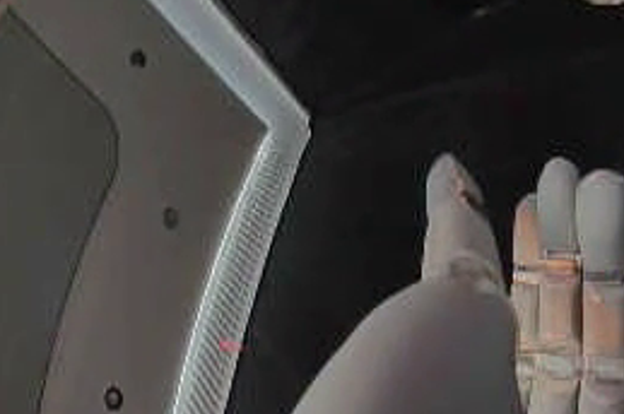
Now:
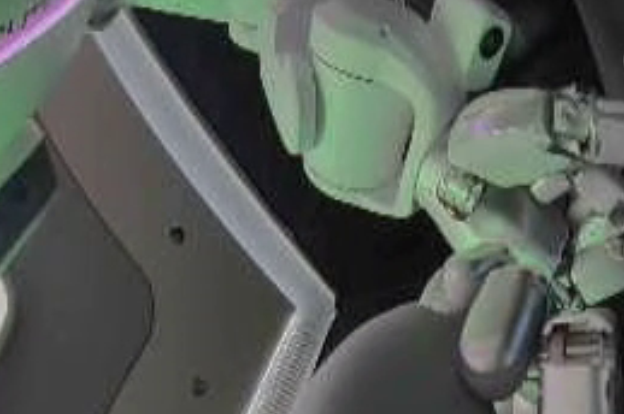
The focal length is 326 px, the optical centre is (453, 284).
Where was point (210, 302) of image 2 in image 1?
[179, 126]
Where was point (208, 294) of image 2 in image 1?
[176, 118]
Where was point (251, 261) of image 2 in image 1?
[221, 78]
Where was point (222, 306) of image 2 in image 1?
[192, 129]
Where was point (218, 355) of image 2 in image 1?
[189, 181]
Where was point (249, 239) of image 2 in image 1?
[218, 56]
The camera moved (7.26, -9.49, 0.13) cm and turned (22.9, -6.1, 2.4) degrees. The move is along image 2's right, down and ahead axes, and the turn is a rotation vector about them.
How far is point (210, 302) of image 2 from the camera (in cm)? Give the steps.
Match in image 1: (179, 126)
Lens distortion: too large to triangulate
Depth: about 127.9 cm
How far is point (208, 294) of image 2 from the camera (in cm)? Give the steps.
Match in image 1: (176, 118)
Lens distortion: too large to triangulate
Depth: about 127.1 cm
